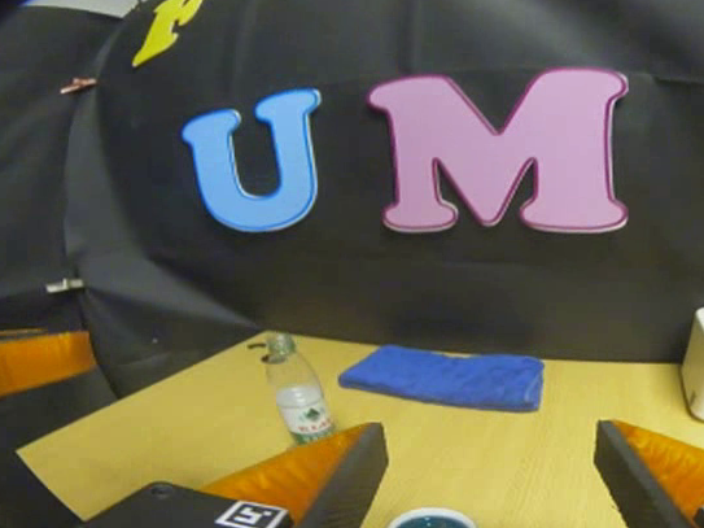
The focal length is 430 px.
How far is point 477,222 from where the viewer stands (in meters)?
0.63

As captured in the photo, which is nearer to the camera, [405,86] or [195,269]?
[405,86]

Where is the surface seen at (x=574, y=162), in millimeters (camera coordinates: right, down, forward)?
(310, -172, 516)

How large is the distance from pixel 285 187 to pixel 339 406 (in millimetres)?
447

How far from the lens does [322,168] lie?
716 mm

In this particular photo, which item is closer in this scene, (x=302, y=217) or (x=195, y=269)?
(x=302, y=217)

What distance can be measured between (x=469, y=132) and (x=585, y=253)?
0.917ft

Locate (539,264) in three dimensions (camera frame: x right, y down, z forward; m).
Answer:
(0.296, -0.001, 0.607)

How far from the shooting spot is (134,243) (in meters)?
0.99

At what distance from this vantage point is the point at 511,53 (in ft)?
1.62

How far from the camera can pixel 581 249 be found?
564 mm

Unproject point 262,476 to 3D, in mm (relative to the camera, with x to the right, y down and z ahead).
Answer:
(-31, 68, 106)

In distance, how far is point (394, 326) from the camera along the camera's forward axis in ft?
2.63

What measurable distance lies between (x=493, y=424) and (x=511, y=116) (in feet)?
1.74

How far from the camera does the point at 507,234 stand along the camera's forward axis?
612 mm

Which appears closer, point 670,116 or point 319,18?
point 670,116

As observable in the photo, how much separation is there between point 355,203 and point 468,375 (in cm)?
40.2

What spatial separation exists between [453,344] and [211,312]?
611mm

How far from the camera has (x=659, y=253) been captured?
50.4 cm

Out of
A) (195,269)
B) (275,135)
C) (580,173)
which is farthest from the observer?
(195,269)

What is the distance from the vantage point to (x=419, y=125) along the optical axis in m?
0.60

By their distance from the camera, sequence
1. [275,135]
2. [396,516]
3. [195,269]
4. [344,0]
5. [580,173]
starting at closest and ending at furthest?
[396,516] → [580,173] → [344,0] → [275,135] → [195,269]

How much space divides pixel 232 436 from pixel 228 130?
23.58 inches
